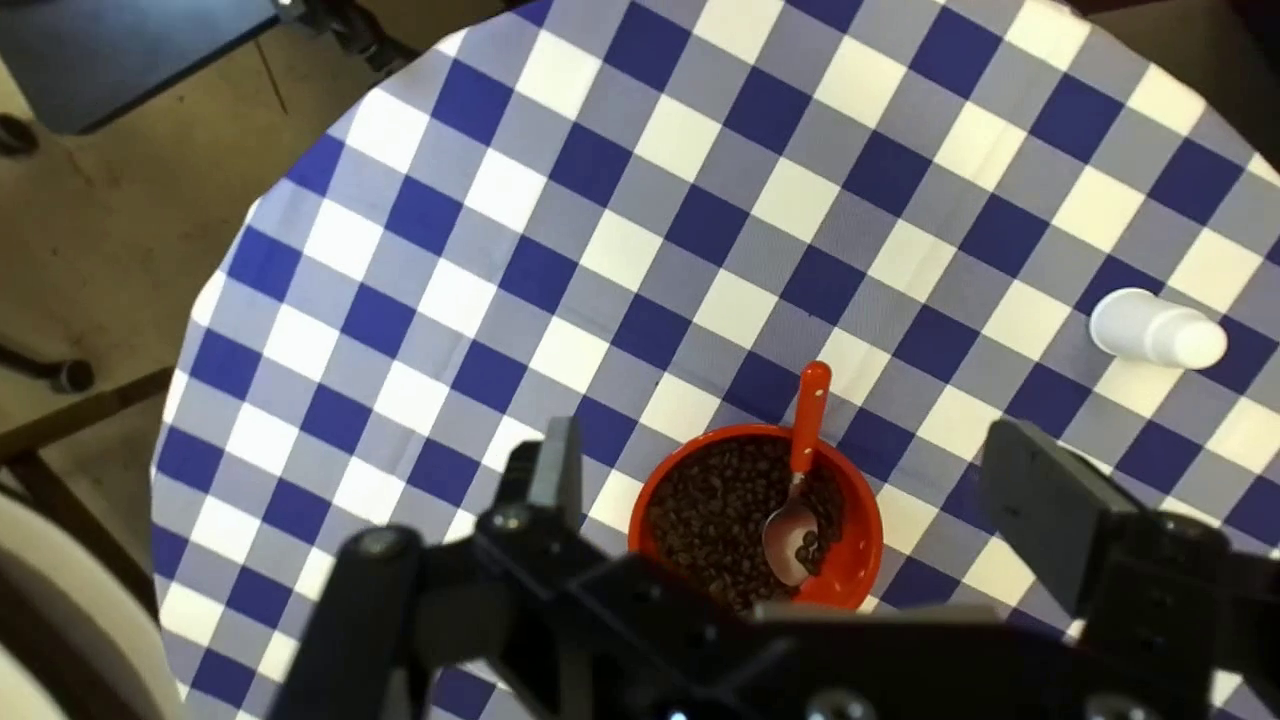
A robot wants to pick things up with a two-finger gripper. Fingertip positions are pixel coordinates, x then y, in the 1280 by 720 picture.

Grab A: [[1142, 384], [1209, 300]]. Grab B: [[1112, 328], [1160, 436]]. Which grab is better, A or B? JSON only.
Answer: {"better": "A", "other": "slips"}

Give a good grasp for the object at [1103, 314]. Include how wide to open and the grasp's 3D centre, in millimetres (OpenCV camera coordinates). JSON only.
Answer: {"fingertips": [[1136, 375], [1180, 286]], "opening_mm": 58, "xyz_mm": [317, -17, 447]}

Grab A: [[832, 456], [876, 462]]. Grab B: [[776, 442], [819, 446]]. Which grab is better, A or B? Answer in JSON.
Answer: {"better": "B", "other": "misses"}

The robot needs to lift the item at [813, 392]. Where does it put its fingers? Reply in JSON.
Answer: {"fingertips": [[773, 413], [834, 414]]}

